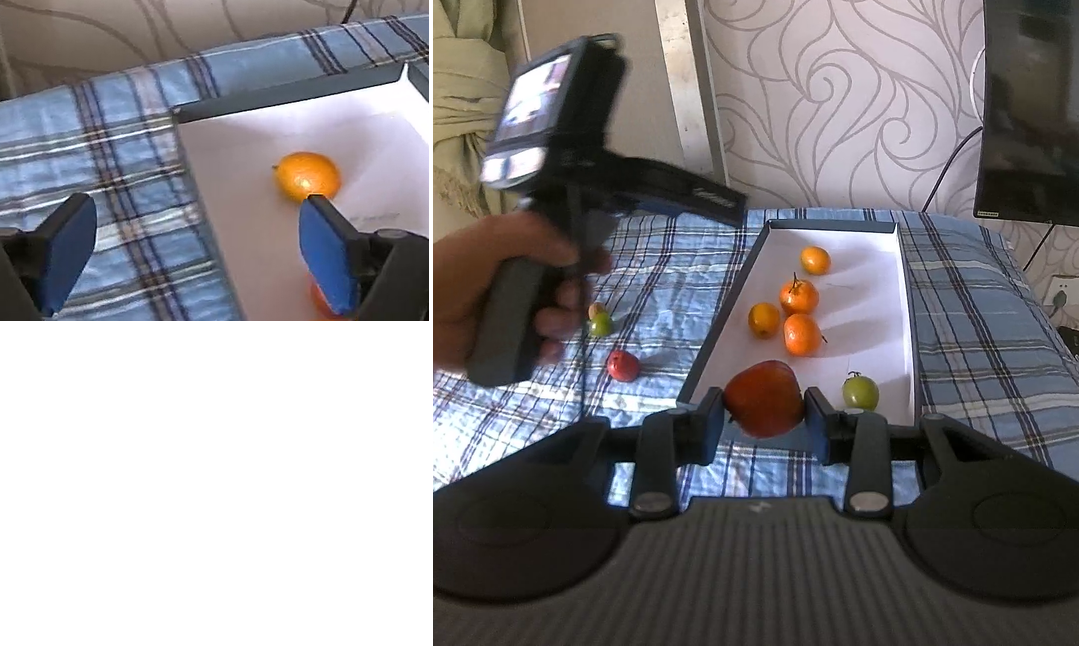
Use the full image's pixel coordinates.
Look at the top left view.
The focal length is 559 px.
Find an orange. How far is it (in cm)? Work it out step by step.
Position in the image: (307, 175)
Opposite edges: (274, 180), (339, 171)
Size in the image = √((339 - 274)² + (180 - 171)²) = 66 px
Physical size ≈ 3.8 cm
Distance = focal length · physical size / size in the image = 559 · 3.8 / 66 = 32.2 cm
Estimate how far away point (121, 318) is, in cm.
26.7
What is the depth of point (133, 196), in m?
0.337
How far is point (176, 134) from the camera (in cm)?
32.3
